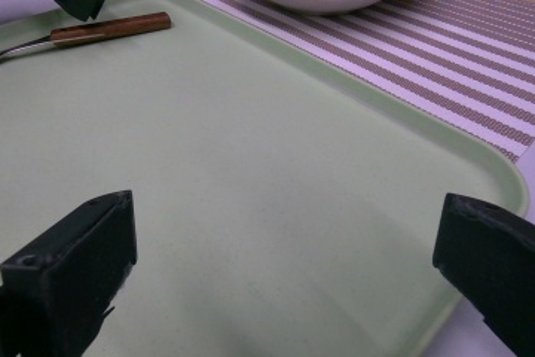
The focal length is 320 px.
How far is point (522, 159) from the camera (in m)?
0.179
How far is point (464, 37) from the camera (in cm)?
26.8
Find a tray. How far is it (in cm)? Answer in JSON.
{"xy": [290, 174], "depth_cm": 17.4}
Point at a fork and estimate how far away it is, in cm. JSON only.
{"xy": [72, 36], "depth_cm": 26.8}
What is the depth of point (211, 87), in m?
0.229
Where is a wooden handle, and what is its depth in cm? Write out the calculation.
Position in the image: (94, 33)
Opposite edges: (51, 39), (170, 20)
Size in pixels = sqrt((170 - 51)^2 + (39 - 20)^2) = 121 px
Real size: about 9.9 cm
Distance = focal length * real size / size in pixels = 320 * 9.9 / 121 = 26.2 cm
